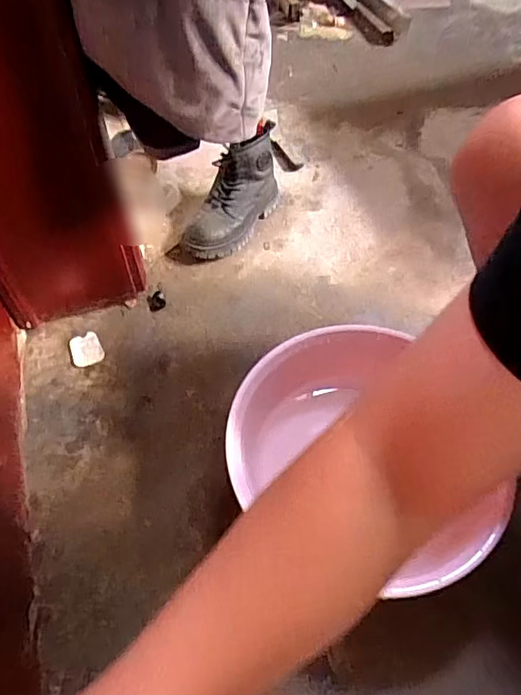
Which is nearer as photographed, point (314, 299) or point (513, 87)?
point (314, 299)

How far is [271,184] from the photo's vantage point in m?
1.037

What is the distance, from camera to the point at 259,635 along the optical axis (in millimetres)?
291

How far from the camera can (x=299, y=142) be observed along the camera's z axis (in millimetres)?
1221

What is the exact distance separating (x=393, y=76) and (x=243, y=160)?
650 millimetres

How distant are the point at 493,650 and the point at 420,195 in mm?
835

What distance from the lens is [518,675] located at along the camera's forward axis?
0.643m

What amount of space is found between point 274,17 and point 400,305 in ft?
3.380

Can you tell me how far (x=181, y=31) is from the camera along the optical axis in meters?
0.508

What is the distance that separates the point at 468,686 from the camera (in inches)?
25.27

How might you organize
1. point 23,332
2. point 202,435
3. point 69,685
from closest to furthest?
point 69,685 < point 202,435 < point 23,332

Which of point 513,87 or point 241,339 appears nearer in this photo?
point 241,339

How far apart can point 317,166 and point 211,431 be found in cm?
66.4

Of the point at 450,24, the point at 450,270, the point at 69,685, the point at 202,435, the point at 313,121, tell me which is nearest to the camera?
the point at 69,685

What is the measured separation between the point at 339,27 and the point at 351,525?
61.64 inches

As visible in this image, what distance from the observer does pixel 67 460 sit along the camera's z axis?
2.558 ft

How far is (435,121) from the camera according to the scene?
127.4 cm

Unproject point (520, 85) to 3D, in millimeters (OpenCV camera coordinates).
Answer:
(695, -701, 1399)

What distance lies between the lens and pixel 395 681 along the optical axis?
0.651m

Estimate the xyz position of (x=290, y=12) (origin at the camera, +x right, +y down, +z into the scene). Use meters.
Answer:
(0.086, -0.966, 1.509)

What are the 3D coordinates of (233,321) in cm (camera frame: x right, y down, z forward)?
(-4.7, -4.6, 93.4)

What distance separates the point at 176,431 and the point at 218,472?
0.090 m

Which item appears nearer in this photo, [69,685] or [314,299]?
[69,685]
